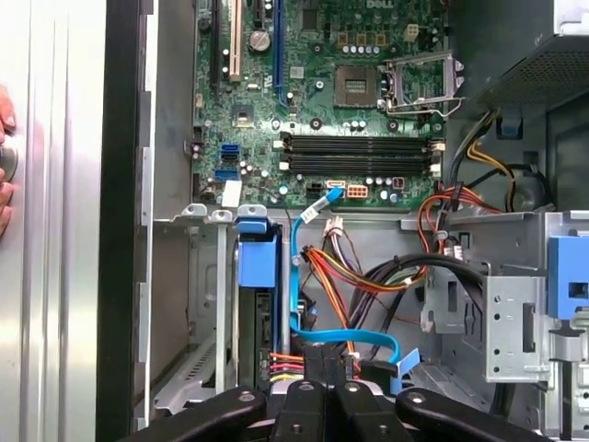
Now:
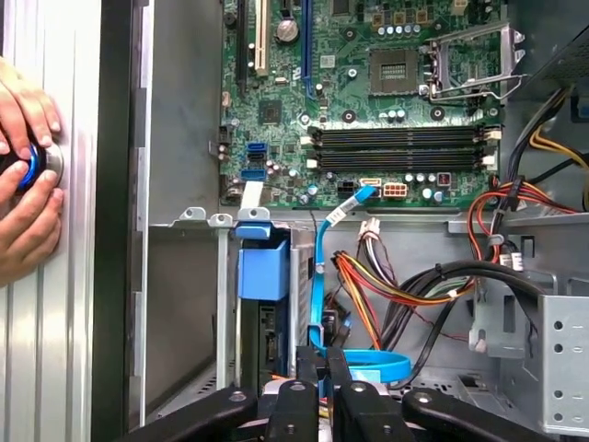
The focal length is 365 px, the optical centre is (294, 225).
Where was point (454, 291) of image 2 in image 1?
[408, 279]
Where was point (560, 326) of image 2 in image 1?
[498, 300]
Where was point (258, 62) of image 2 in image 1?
[232, 68]
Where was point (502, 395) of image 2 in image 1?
[445, 366]
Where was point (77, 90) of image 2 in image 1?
[33, 80]
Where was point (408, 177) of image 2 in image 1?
[368, 180]
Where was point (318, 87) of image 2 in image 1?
[289, 95]
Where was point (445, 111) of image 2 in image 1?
[399, 124]
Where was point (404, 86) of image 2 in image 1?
[365, 99]
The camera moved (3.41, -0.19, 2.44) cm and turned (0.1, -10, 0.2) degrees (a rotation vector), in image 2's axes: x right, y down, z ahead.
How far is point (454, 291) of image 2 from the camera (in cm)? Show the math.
Match in image 1: (408, 279)
Lens distortion: small
Corrected for the turn = (408, 279) rotated by (-0.1, 10, -0.2) degrees = (483, 283)
Shift in x = 483 - 454 = 29 px
Pixels from centre = 483 - 294 = 189 px
Depth = (focal length * move right - pixels from centre * move ahead) / shift = (365 * 3.41 - 189 * 2.44) / 29 = (1244.65 - 461.16) / 29 = 783.49 / 29 = 27.0 cm
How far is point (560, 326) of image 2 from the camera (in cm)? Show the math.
Match in image 1: (498, 300)
Lens distortion: small
Corrected for the turn = (498, 300) rotated by (-0.1, 10, -0.2) degrees = (592, 309)
Shift in x = 592 - 560 = 32 px
Pixels from centre = 592 - 294 = 298 px
Depth = (focal length * move right - pixels from centre * move ahead) / shift = (365 * 3.41 - 298 * 2.44) / 32 = (1244.65 - 727.12) / 32 = 517.53 / 32 = 16.2 cm
